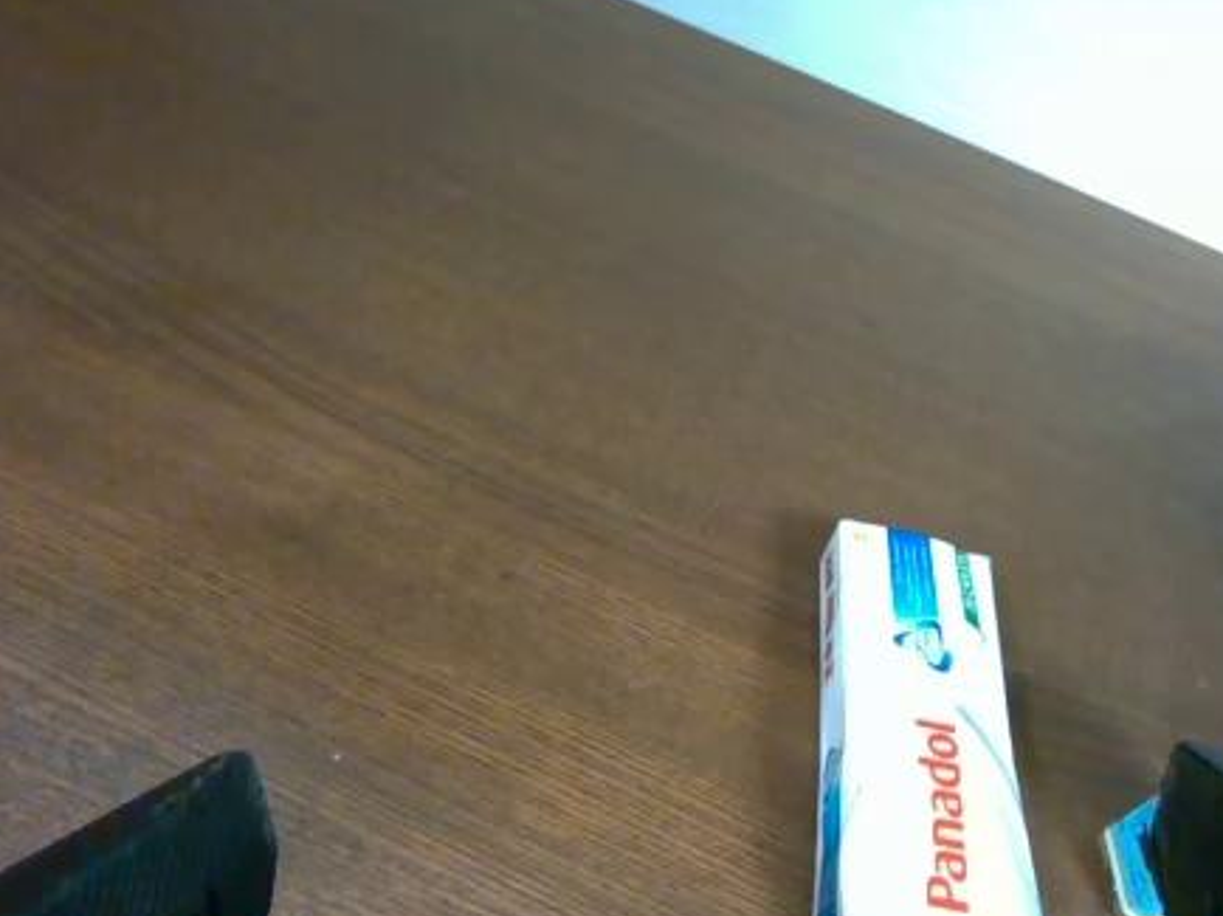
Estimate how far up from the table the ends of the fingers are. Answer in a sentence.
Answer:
The tips are 135mm up.
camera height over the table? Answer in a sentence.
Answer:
It's 225mm up.
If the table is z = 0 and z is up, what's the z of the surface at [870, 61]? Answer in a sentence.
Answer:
Its height is 22mm.
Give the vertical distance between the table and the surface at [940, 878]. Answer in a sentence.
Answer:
Its height is 28mm.
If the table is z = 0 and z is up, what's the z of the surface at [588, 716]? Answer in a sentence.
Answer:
Its height is 0mm.
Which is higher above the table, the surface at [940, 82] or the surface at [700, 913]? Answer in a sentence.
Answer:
The surface at [940, 82] is higher.
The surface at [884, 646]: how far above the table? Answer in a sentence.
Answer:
It's 28mm up.
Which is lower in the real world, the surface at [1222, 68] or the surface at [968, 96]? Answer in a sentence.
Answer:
The surface at [968, 96] is lower.
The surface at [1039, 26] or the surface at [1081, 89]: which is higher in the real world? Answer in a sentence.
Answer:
The surface at [1039, 26] is higher.
